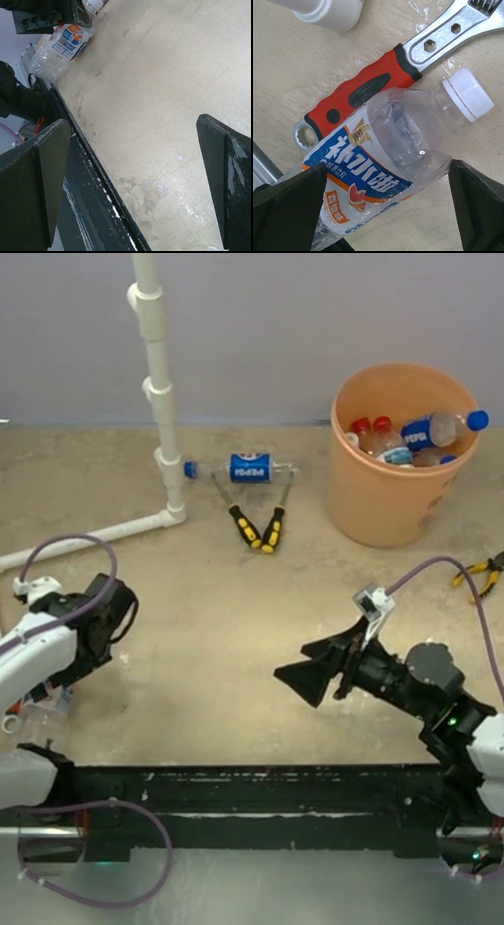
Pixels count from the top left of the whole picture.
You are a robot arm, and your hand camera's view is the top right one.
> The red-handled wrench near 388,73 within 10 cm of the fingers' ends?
yes
